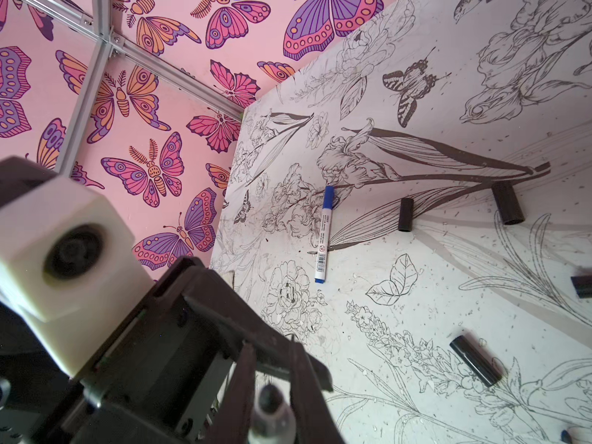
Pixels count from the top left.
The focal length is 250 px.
**Depth comparison between the surface at (76, 124) and the blue-capped pen at (323, 234): which is farther?**
The surface at (76, 124)

**Quick one: the surface at (523, 208) nearer the lens than the surface at (227, 216)?**
Yes

**What is the distance between the camera and the surface at (190, 176)?**
About 722 mm

**Report the depth value at the surface at (251, 369).**
About 79 mm

**I'd like the distance from the camera to the surface at (409, 266).**
About 285 mm

**The surface at (221, 341) — depth?**
About 141 mm

**what is distance between the blue-capped pen at (323, 234) and the surface at (76, 124)**
About 613 mm

